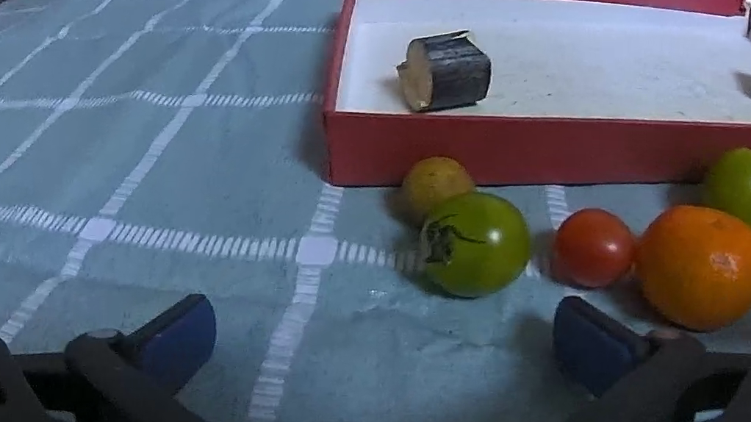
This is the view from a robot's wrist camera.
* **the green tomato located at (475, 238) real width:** 0.033 m
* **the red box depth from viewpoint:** 0.287 m
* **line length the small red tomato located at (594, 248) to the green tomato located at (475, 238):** 0.040 m
